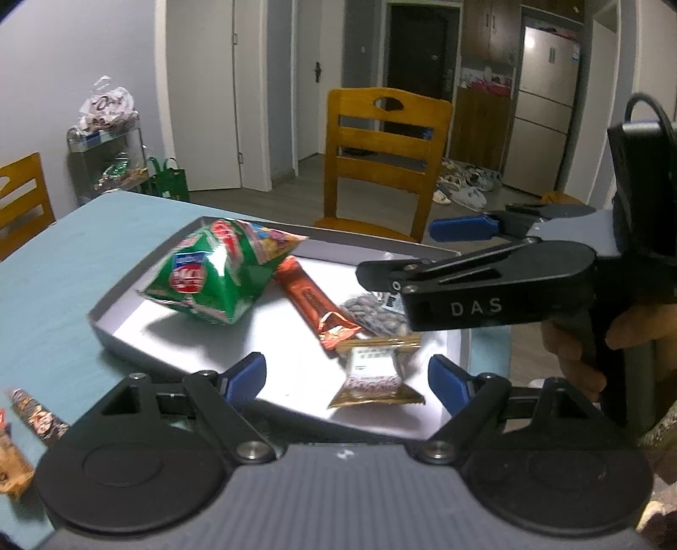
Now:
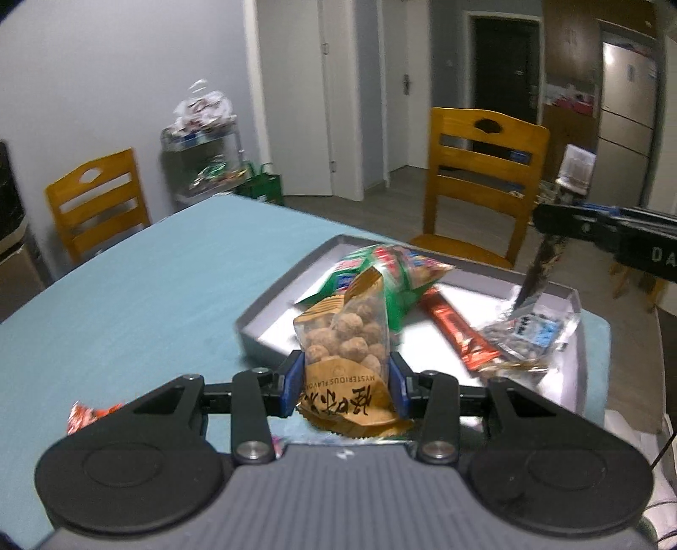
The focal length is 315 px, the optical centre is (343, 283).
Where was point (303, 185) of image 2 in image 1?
[210, 179]
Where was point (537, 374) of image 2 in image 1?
[407, 349]
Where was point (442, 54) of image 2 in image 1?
[356, 41]
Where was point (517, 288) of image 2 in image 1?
[389, 254]
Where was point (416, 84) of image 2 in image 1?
[327, 72]
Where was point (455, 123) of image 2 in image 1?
[353, 103]
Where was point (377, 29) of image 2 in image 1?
[289, 18]
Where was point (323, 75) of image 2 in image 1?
[231, 66]
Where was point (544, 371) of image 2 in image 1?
[417, 346]
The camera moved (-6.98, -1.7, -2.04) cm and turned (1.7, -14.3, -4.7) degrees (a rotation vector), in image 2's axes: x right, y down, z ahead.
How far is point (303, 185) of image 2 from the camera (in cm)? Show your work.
In image 1: (210, 179)
Lens distortion: too large to triangulate
Depth ≈ 271.1 cm
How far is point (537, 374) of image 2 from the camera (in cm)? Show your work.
In image 1: (407, 349)
Lens distortion: too large to triangulate
Depth ≈ 23.2 cm
